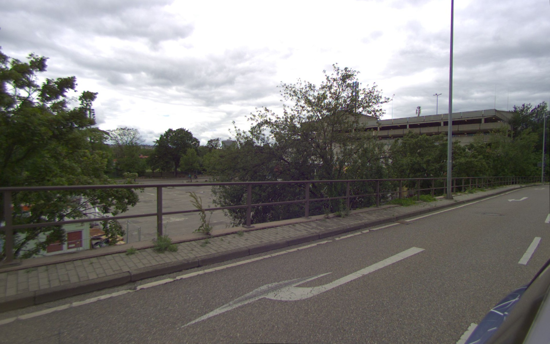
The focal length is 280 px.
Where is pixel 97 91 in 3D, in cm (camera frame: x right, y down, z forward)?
(-304, -130, 497)

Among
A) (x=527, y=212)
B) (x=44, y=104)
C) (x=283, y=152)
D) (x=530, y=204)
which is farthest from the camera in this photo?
(x=530, y=204)

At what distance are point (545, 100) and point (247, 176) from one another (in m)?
83.4

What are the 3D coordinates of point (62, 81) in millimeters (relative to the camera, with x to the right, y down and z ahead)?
(-4040, -1622, 5497)

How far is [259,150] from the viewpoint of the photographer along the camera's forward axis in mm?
11183

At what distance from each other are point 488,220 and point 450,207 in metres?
3.33

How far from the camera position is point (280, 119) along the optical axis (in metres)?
12.1

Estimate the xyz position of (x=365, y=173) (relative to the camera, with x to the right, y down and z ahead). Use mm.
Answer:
(4325, 218, 13005)

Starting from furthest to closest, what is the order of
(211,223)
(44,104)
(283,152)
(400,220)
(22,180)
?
(211,223) > (283,152) > (400,220) > (44,104) > (22,180)

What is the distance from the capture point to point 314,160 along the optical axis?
37.4ft

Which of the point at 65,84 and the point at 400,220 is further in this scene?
the point at 400,220

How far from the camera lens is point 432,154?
86.6ft

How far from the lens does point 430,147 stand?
26.7 metres

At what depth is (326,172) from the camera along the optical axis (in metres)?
11.2

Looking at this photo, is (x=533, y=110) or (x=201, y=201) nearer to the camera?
(x=201, y=201)

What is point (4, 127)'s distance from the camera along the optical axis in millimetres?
4414

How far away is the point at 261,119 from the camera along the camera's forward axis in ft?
40.0

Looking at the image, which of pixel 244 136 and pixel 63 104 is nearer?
pixel 63 104

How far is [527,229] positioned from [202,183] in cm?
845

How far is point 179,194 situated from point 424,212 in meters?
50.1

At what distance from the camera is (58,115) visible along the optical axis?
480cm

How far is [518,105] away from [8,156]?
87349 mm

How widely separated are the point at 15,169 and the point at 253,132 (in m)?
7.60
